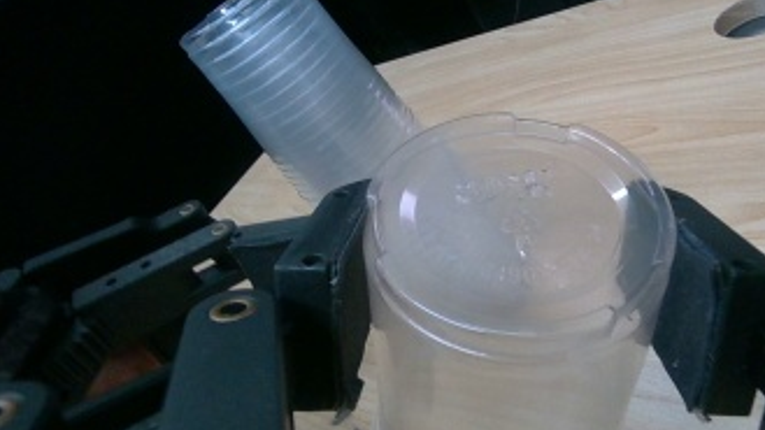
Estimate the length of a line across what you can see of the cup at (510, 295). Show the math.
Actual size ~ 4.6 cm
Edge pixels: (370, 295), (661, 295)
Size in pixels = 661 - 370 = 291 px
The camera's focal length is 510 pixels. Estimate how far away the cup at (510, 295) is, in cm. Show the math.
Distance from the camera = focal length * actual size / size in pixels = 510 * 4.6 / 291 = 8.1 cm
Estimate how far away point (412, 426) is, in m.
0.090
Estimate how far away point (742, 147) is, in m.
0.255
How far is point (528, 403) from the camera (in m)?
0.078
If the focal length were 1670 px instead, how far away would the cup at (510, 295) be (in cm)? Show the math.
Distance from the camera = focal length * actual size / size in pixels = 1670 * 4.6 / 291 = 26.4 cm
